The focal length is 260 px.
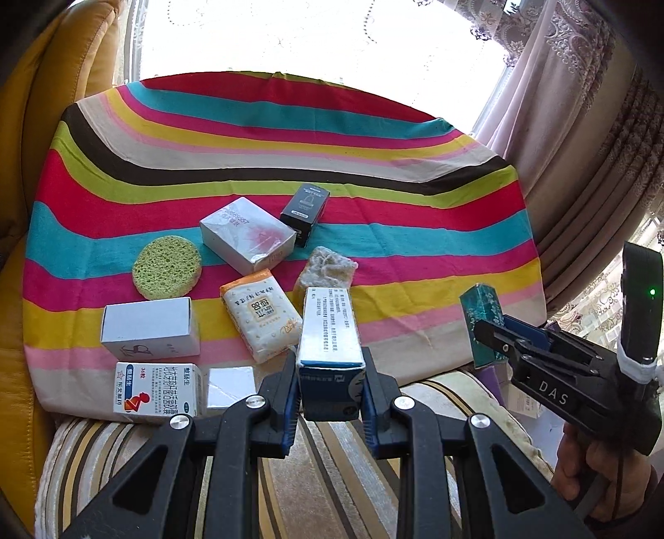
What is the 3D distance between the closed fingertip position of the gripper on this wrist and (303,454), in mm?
76

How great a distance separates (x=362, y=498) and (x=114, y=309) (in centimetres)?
22.4

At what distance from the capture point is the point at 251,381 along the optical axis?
0.520 ft

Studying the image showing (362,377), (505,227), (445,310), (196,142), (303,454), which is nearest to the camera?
(362,377)

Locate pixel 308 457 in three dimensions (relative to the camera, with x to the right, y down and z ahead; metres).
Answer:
(-0.012, 0.110, 0.137)

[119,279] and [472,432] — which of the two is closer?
[472,432]

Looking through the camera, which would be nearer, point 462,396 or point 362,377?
point 362,377

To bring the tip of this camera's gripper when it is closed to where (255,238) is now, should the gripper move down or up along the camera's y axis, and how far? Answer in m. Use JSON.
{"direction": "up", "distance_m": 0.083}

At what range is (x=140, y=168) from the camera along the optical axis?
0.980ft

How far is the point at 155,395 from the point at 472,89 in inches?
37.13

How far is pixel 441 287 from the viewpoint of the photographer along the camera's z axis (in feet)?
1.079

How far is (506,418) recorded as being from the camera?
0.165m

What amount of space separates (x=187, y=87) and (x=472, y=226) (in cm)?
68.1

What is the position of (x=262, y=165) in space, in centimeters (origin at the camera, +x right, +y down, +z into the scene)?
(-11.4, -21.3, 40.2)

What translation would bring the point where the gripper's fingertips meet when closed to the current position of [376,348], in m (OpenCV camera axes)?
(0.049, 0.028, 0.118)

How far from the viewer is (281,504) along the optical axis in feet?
0.334

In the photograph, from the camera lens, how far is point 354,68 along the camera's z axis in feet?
1.513

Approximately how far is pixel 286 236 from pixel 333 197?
16.5 cm

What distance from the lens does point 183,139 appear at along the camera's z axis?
14.55 inches

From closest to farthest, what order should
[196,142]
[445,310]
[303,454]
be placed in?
1. [303,454]
2. [445,310]
3. [196,142]

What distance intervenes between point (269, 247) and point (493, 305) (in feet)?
0.700

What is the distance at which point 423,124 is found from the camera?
0.572 metres

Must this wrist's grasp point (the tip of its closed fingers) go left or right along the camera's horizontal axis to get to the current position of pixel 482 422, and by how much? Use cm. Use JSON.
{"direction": "right", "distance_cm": 4.8}

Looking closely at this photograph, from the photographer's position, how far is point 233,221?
0.251 m

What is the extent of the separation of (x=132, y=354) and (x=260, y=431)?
176 millimetres

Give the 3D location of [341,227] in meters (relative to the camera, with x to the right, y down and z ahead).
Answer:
(0.018, -0.081, 0.345)

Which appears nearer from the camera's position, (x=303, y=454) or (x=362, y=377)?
(x=362, y=377)
